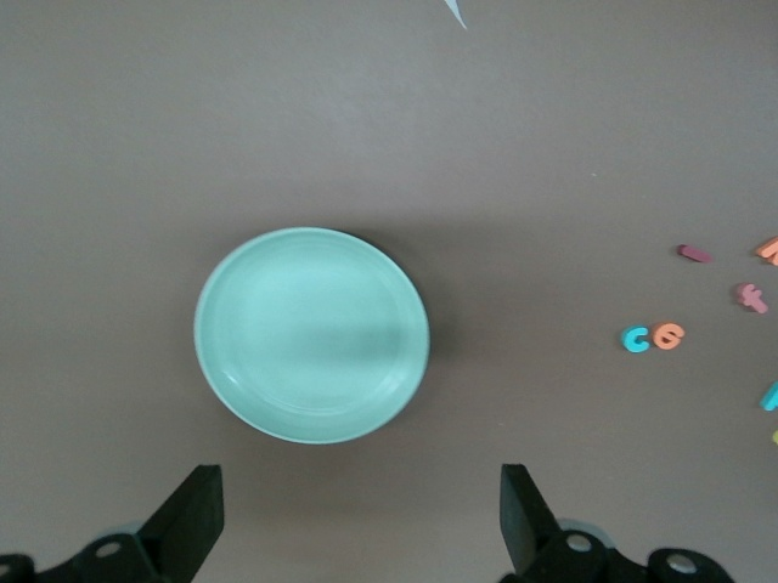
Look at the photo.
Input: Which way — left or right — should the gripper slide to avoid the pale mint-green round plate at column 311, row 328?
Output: Right
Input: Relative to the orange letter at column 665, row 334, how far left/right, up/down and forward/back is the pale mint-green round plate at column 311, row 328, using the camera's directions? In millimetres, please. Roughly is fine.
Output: Left: 323 millimeters, up: 6 millimeters and back: 8 millimeters
